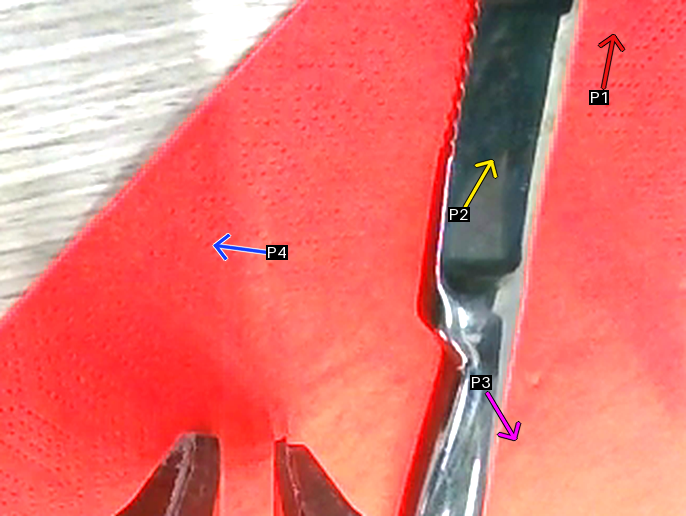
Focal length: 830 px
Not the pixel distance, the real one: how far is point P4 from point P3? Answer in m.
0.083 m

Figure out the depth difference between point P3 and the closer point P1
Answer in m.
0.027 m

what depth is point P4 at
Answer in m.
0.135 m

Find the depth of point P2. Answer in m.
0.146 m

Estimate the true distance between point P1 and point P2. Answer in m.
0.030 m

